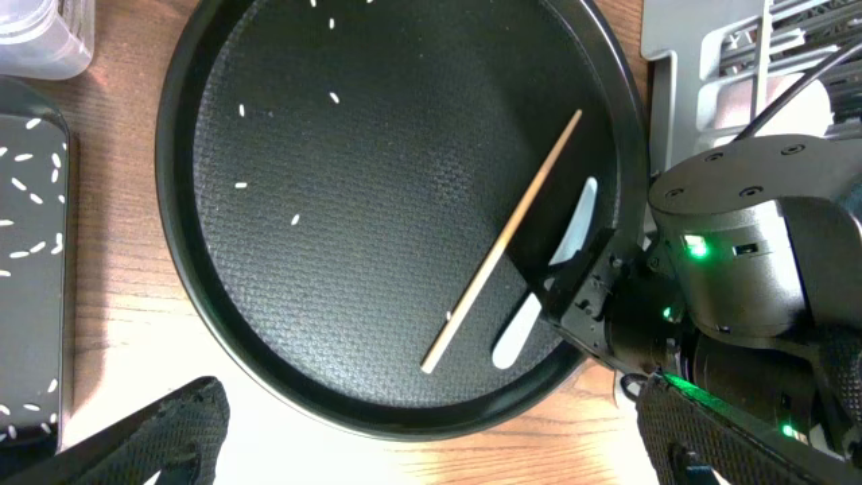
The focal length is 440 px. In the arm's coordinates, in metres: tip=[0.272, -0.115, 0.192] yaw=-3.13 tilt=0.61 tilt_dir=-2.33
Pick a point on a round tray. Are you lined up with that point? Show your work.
Round tray: pixel (364, 116)
Going straight down, the gripper lands at: (294, 286)
Gap right in the image ≈ 0.043 m
Gap up in the image ≈ 0.110 m
Image right, in the arm's axes = (cos(yaw), sin(yaw)) = (cos(-3.13), sin(-3.13)) = (-1.000, -0.012)
Image up, in the arm's axes = (-sin(yaw), cos(yaw)) = (0.012, -1.000)
Move = gap right × image right + gap up × image up = 0.043 × (-1.000, -0.012) + 0.110 × (0.012, -1.000) = (-0.042, -0.111) m
New position = tip + move = (0.272, -0.115) + (-0.042, -0.111) = (0.230, -0.226) m
Length of the move = √((-0.042)² + (-0.111)²) = 0.119 m
Lined up (within 0.02 m)? 0.119 ≥ 0.02, so no
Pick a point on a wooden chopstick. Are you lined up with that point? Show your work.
Wooden chopstick: pixel (445, 338)
Going straight down, the gripper lands at: (294, 286)
Gap right in the image ≈ 0.105 m
Gap up in the image ≈ -0.043 m
Image right, in the arm's axes = (cos(yaw), sin(yaw)) = (cos(-3.13), sin(-3.13)) = (-1.000, -0.012)
Image up, in the arm's axes = (-sin(yaw), cos(yaw)) = (0.012, -1.000)
Move = gap right × image right + gap up × image up = 0.105 × (-1.000, -0.012) + (-0.043) × (0.012, -1.000) = (-0.106, 0.042) m
New position = tip + move = (0.272, -0.115) + (-0.106, 0.042) = (0.166, -0.073) m
Length of the move = √((-0.106)² + 0.042²) = 0.114 m
Lined up (within 0.02 m)? 0.114 ≥ 0.02, so no
